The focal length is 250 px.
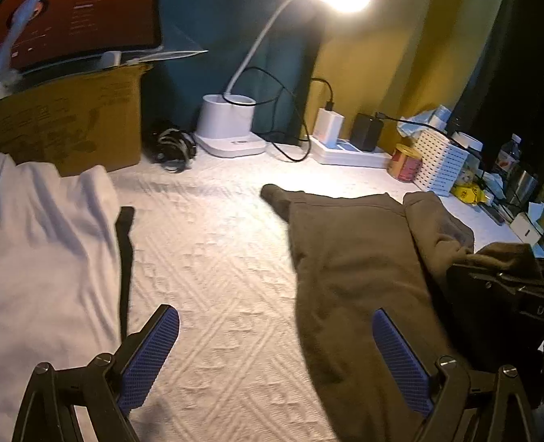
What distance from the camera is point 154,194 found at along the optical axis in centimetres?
24.1

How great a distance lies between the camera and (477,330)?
0.448ft

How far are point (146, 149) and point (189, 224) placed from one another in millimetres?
177

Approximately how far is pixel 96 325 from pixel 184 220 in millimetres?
129

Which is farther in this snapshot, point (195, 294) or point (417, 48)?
point (417, 48)

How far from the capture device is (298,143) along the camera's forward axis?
17.50 inches

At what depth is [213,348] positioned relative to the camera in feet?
0.455

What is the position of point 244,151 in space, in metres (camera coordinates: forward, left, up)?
(0.356, 0.041, 0.102)

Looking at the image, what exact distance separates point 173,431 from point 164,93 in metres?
0.410

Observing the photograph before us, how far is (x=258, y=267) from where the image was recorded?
200 millimetres

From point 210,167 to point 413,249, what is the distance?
0.869ft

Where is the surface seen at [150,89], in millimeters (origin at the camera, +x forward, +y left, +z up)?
(313, 187, 207)

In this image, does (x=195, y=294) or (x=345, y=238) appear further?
(x=345, y=238)

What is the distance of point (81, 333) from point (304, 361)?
0.143 metres

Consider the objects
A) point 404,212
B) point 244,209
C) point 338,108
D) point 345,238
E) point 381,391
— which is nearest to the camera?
point 381,391

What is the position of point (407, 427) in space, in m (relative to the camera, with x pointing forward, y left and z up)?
(0.096, -0.084, -0.125)

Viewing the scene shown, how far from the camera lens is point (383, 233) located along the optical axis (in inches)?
9.82

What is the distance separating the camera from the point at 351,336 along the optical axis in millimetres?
154

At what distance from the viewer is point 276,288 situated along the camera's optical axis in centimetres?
18.7

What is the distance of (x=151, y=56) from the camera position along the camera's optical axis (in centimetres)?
19.9

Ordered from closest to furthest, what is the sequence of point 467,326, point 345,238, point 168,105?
1. point 467,326
2. point 345,238
3. point 168,105

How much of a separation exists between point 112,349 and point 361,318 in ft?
0.561

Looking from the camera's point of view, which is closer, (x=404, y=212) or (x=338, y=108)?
(x=404, y=212)
